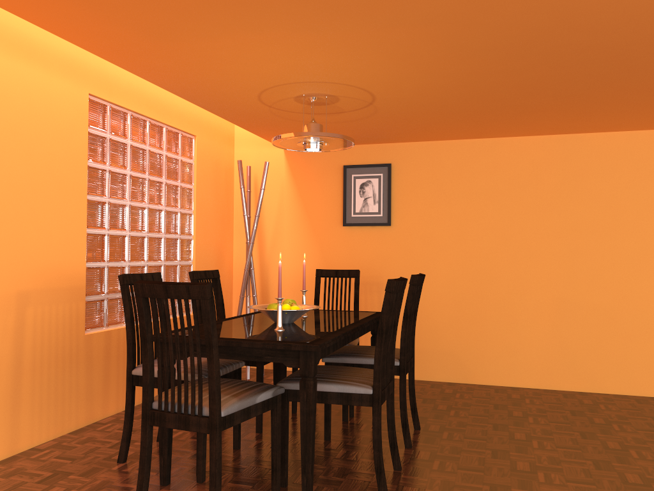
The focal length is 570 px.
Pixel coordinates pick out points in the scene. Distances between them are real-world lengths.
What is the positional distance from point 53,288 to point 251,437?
3.90 ft

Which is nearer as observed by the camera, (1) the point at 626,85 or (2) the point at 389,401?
(2) the point at 389,401

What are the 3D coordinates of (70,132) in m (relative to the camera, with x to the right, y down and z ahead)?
(-1.27, -0.56, 2.81)

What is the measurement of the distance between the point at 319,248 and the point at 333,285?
2.57 ft

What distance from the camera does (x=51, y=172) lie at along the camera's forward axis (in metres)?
2.69

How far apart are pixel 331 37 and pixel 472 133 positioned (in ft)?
6.26

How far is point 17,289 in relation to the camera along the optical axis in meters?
2.50

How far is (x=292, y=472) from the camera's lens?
2.32m

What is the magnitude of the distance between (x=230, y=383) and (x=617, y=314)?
278 centimetres

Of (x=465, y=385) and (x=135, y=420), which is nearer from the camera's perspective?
(x=135, y=420)

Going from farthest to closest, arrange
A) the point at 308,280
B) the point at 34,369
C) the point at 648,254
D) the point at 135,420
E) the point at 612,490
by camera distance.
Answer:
the point at 308,280 > the point at 648,254 > the point at 135,420 > the point at 34,369 > the point at 612,490

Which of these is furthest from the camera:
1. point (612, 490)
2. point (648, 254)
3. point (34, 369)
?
point (648, 254)

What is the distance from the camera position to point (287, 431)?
2.17 metres

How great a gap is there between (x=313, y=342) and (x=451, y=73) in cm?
139

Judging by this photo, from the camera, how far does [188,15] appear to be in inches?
77.2

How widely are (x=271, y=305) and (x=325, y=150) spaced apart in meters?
1.01

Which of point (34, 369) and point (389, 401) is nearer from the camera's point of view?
point (389, 401)

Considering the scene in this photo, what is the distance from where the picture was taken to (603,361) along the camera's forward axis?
371 centimetres

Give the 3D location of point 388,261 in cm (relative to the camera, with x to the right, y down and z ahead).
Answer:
(45, 11, 414)

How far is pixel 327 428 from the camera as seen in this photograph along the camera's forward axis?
8.91ft

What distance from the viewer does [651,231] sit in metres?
3.64

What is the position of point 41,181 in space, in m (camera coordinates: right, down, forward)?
(-1.32, -0.30, 2.63)

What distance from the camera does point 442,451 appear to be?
102 inches
